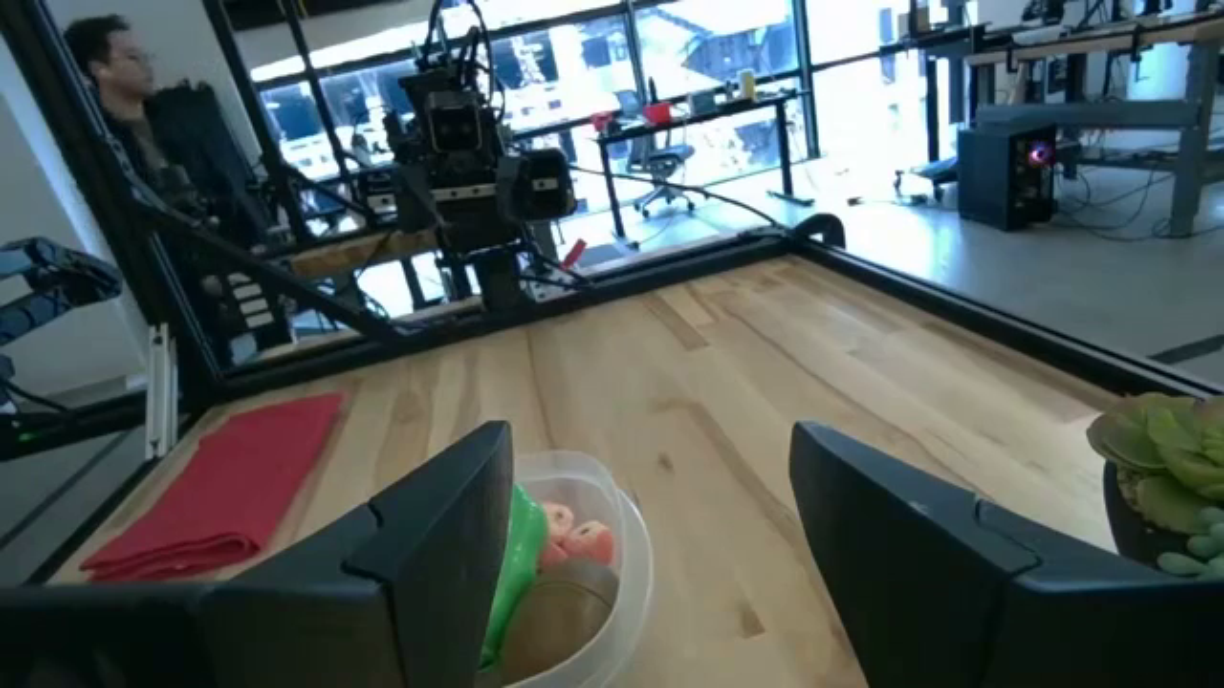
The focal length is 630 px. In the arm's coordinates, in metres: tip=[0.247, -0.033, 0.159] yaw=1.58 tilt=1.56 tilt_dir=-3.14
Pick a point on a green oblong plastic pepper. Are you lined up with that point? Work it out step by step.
Green oblong plastic pepper: at (528, 518)
Going straight down, the gripper lands: below the picture
Offset right in the picture: about -0.075 m
Offset up in the picture: about 0.156 m
Picture right, in the arm's axes = (cos(yaw), sin(yaw)) = (cos(1.58), sin(1.58)) = (-0.009, 1.000)
Picture up, in the arm's axes = (-sin(yaw), cos(yaw)) = (-1.000, -0.009)
Move = offset right * picture right + offset up * picture up = -0.075 * (-0.009, 1.000) + 0.156 * (-1.000, -0.009) = (-0.155, -0.076) m
New position = tip + move = (0.247, -0.033) + (-0.155, -0.076) = (0.092, -0.109) m
Distance to move = sqrt((-0.155)^2 + (-0.076)^2) = 0.173 m
Lined up (within 0.02 m)? 0.173 >= 0.02, so no
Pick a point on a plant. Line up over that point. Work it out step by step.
Plant: at (1158, 432)
Going straight down, the gripper lands: below the picture
Offset right in the picture: about 0.182 m
Offset up in the picture: about 0.111 m
Picture right, in the arm's axes = (cos(yaw), sin(yaw)) = (cos(1.58), sin(1.58)) = (-0.009, 1.000)
Picture up, in the arm's axes = (-sin(yaw), cos(yaw)) = (-1.000, -0.009)
Move = offset right * picture right + offset up * picture up = 0.182 * (-0.009, 1.000) + 0.111 * (-1.000, -0.009) = (-0.113, 0.181) m
New position = tip + move = (0.247, -0.033) + (-0.113, 0.181) = (0.134, 0.148) m
Distance to move = sqrt((-0.113)^2 + 0.181^2) = 0.213 m
Lined up before moving (within 0.02 m)? 0.213 >= 0.02, so no
